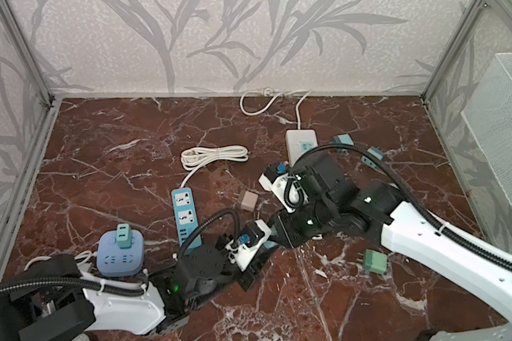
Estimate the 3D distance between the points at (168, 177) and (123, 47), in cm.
40.2
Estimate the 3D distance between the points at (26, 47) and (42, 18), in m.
0.10
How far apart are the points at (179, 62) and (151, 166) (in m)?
0.33
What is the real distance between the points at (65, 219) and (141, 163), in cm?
23.8
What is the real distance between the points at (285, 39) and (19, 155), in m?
0.83
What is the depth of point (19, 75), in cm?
114.6
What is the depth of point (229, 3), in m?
1.05
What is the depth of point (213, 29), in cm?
111.1
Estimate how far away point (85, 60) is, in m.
1.19
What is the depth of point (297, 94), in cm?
126.9
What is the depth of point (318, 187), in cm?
62.5
